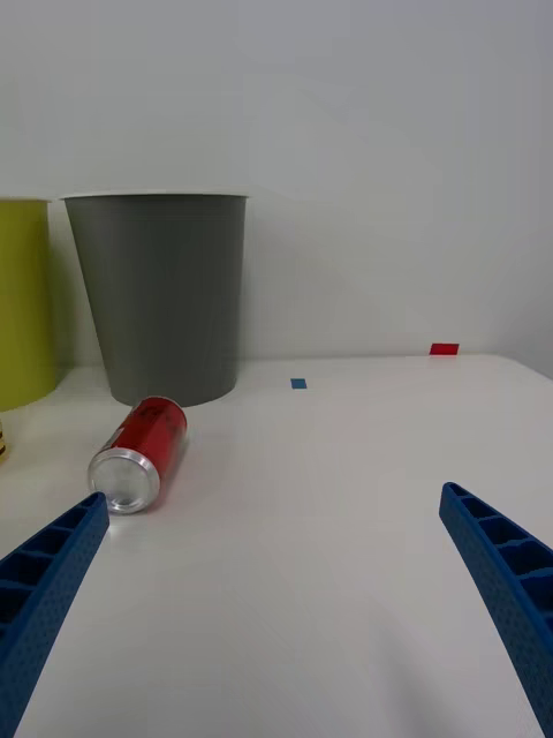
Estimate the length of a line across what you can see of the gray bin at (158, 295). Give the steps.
True size ~ 16.8 cm
Edges: (89, 300), (240, 300)
Size in the image = 240 - 89 = 151 px
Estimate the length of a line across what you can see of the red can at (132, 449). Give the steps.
True size ~ 5.2 cm
Edges: (113, 433), (167, 478)
Size in the image = sqrt((167 - 113)**2 + (478 - 433)**2) = 70 px
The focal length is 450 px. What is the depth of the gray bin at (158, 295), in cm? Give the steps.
Depth = focal length * true size / size in the image = 450 * 16.8 / 151 = 50.1 cm
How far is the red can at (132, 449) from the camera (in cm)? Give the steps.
Depth = focal length * true size / size in the image = 450 * 5.2 / 70 = 33.4 cm
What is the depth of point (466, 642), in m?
0.228
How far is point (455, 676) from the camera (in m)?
0.211
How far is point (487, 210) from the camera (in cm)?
63.7
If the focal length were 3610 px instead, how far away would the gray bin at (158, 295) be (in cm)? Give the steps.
Depth = focal length * true size / size in the image = 3610 * 16.8 / 151 = 401.6 cm
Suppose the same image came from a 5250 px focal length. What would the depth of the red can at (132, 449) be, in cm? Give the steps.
Depth = focal length * true size / size in the image = 5250 * 5.2 / 70 = 390.0 cm
